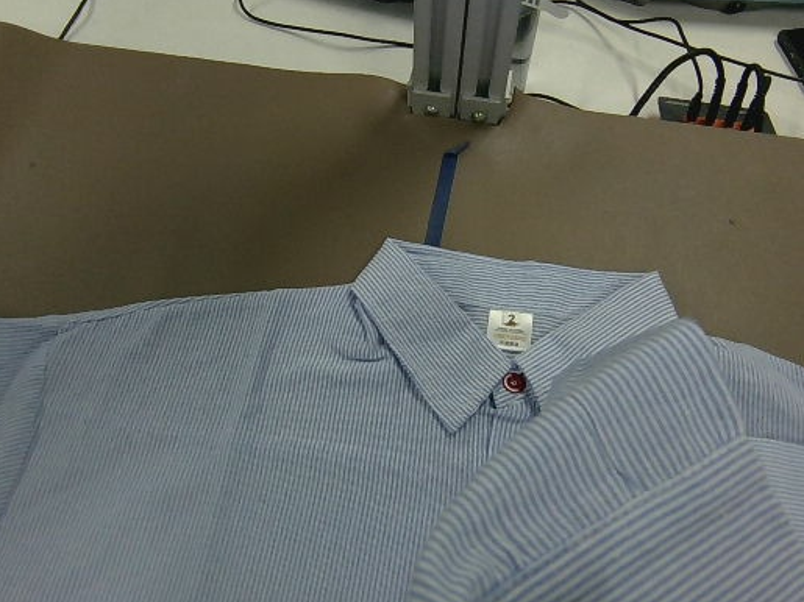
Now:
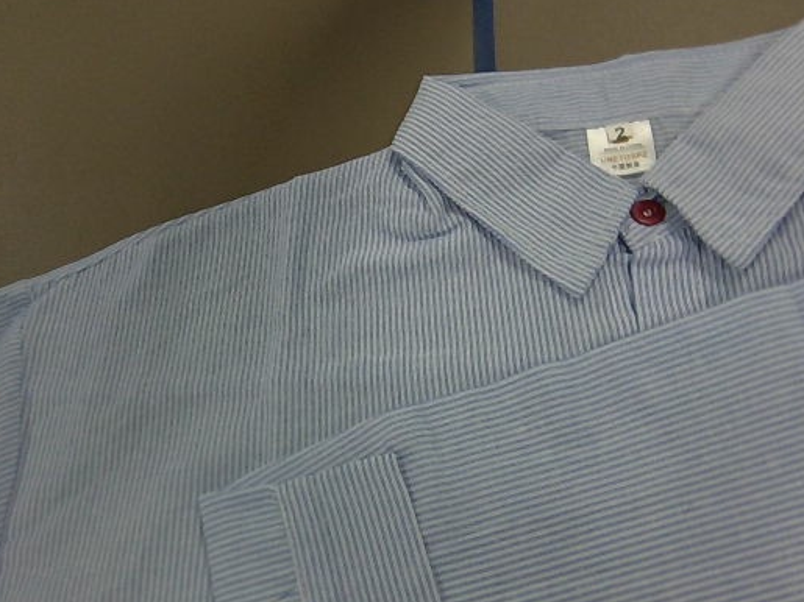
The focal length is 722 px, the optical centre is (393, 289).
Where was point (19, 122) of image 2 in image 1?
[73, 182]
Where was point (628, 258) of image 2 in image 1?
[493, 411]
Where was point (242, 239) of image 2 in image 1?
[228, 326]
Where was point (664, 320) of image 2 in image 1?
[503, 462]
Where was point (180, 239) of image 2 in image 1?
[182, 315]
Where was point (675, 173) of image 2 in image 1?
[538, 360]
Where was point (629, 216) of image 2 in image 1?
[501, 382]
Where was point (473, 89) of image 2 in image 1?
[419, 257]
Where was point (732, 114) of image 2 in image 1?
[586, 328]
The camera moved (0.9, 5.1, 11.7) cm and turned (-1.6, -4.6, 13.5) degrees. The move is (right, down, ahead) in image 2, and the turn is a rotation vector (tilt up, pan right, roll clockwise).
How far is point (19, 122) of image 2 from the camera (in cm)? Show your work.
Same point in image 1: (73, 182)
Lens distortion: small
With the camera's turn undone = (73, 182) rotated by (1.6, 4.6, -13.5) degrees = (121, 234)
Parallax in y = 234 - 122 = 112 px
Pixels from centre = 234 - 289 = -55 px
Depth = (focal length * move down - pixels from centre * move ahead) / parallax = (722 * 5.1 - (-55) * 11.7) / 112 = (3682.2 - (-643.5)) / 112 = 4325.7 / 112 = 38.6 cm
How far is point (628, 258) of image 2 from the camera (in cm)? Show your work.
Same point in image 1: (493, 411)
Lens distortion: small
With the camera's turn undone = (493, 411) rotated by (1.6, 4.6, -13.5) degrees = (576, 358)
Parallax in y = 358 - 258 = 100 px
Pixels from centre = 358 - 289 = 69 px
Depth = (focal length * move down - pixels from centre * move ahead) / parallax = (722 * 5.1 - 69 * 11.7) / 100 = (3682.2 - 807.3) / 100 = 2874.9 / 100 = 28.7 cm
